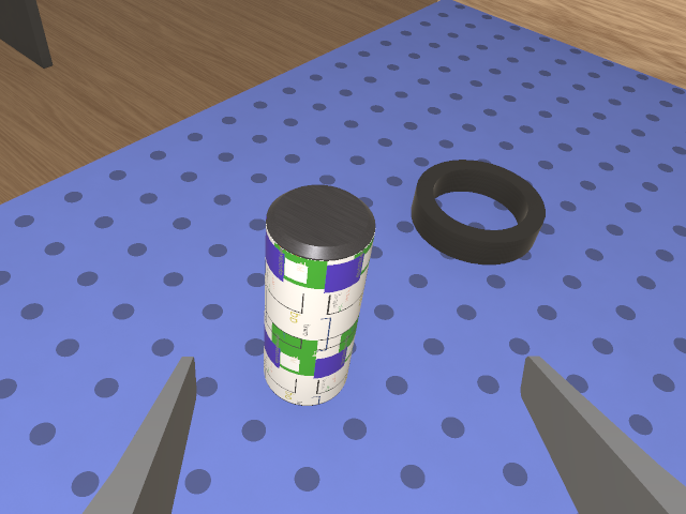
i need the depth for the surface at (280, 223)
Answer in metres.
Approx. 0.276 meters
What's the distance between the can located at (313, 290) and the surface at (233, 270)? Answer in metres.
Approx. 0.165 meters
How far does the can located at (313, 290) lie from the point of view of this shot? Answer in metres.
Approx. 0.282 meters
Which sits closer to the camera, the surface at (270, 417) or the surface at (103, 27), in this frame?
The surface at (270, 417)
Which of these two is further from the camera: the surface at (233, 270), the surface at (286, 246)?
The surface at (233, 270)
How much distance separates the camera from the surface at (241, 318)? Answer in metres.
Approx. 0.402 meters
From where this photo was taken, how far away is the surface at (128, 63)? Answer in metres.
Approx. 2.165 meters
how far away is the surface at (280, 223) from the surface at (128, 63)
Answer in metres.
Approx. 2.156 meters
